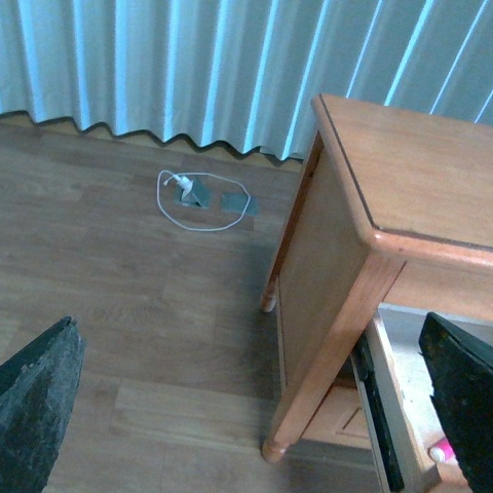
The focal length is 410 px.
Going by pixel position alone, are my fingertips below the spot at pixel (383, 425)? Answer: No.
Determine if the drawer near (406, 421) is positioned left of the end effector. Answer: No
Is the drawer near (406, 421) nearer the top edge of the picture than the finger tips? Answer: No.
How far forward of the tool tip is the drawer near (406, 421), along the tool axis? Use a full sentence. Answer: The forward distance from the fingertips along the approach axis to the drawer near (406, 421) is 16.1 cm.
